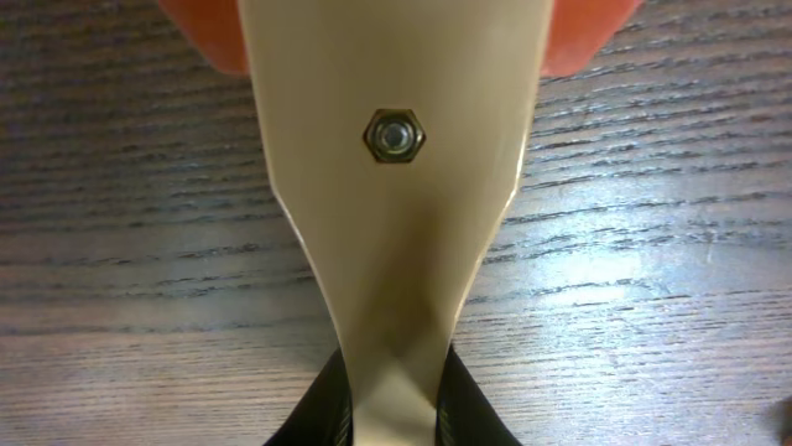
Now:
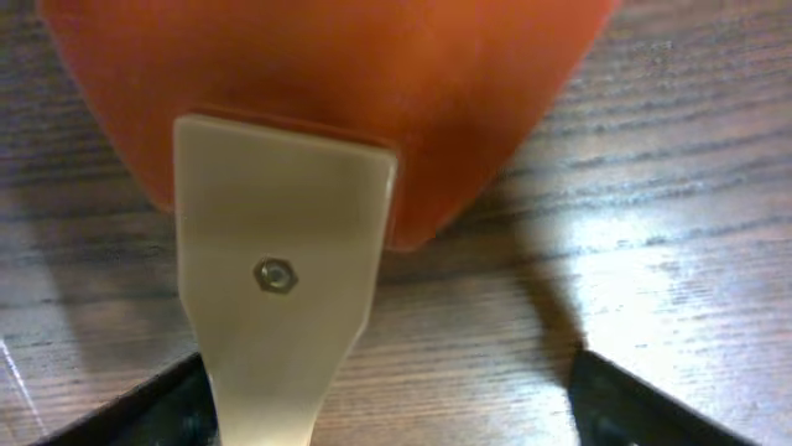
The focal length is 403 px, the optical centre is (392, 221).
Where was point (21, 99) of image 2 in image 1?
out of view
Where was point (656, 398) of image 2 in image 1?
on the gripper
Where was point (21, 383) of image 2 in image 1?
out of view
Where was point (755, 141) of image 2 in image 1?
[565, 216]
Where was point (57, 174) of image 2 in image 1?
out of view
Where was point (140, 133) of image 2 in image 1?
out of view
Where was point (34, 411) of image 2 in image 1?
out of view
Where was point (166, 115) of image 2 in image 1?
out of view
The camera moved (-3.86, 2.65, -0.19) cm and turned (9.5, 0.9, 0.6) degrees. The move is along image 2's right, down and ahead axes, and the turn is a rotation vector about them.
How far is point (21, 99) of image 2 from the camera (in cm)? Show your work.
Same point in image 1: out of view, so can't triangulate
Depth by eye: about 7.6 cm
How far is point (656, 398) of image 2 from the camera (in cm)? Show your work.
Same point in image 1: it moves with the camera, so can't triangulate
Depth by eye: about 6.8 cm
